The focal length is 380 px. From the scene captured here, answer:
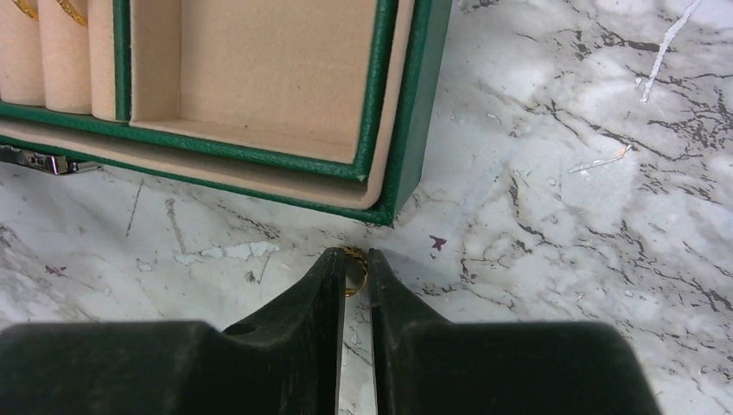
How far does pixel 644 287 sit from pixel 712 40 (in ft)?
0.266

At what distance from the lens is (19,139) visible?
0.330 feet

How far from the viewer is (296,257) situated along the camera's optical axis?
0.528 feet

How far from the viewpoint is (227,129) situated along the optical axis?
10.2 cm

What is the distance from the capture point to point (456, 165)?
0.136 meters

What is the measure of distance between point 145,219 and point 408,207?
124mm

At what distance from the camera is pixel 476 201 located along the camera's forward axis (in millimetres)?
138

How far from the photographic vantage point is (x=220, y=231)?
16.7 cm

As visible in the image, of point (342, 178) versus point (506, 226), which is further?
point (506, 226)

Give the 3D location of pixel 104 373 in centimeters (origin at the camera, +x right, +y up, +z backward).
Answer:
(-2.2, -1.4, -3.1)

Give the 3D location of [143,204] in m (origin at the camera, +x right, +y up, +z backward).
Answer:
(-0.105, 0.002, -0.173)

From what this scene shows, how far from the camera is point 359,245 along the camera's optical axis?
0.501 feet

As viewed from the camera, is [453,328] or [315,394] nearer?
[453,328]

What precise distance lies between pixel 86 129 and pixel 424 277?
12.0 cm

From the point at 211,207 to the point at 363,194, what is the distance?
10.7 cm

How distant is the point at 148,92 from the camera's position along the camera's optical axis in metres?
0.098

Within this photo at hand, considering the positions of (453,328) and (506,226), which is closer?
(453,328)

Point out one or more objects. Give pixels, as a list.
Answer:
- open green box [421, 104]
- gold ring [353, 271]
